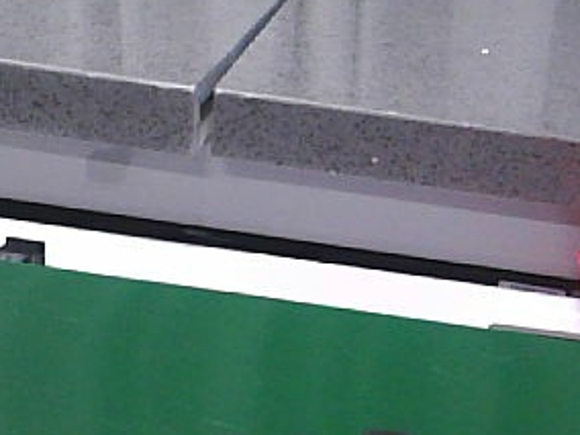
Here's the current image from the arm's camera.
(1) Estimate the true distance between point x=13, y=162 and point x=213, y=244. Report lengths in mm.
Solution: 121 millimeters
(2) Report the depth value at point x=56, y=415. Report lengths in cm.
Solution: 31.1 centimeters
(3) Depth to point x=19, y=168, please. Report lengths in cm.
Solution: 58.1 centimeters
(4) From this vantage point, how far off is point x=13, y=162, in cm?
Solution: 58.0 centimeters
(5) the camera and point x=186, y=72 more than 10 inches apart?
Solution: Yes
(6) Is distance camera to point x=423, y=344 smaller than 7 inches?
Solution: No
